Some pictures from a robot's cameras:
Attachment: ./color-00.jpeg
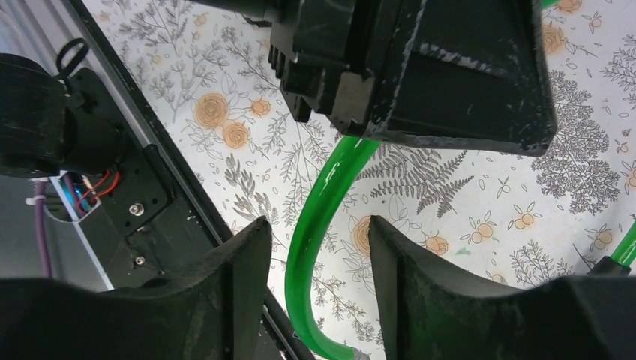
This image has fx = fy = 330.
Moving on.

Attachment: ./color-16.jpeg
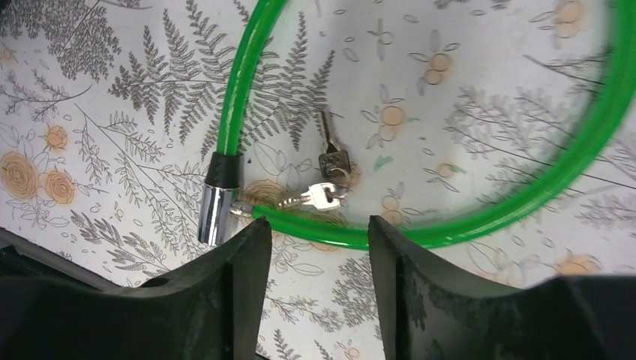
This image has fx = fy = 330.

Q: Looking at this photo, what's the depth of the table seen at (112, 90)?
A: 22.1 cm.
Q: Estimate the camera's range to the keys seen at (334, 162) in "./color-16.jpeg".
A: 19.5 cm.
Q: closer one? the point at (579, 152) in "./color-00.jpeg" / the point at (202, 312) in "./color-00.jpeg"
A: The point at (202, 312) in "./color-00.jpeg".
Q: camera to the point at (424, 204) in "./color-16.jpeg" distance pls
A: 18.9 cm.
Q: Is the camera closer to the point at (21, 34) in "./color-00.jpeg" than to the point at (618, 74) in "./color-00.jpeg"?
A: No.
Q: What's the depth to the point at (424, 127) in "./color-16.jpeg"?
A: 18.0 cm.
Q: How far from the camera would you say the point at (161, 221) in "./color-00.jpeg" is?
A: 34.4 cm.
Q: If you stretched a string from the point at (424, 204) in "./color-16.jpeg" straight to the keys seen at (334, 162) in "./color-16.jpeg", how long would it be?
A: 5.8 cm.
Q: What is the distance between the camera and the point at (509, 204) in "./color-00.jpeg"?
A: 28.6 cm.
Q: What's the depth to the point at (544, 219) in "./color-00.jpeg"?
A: 27.9 cm.
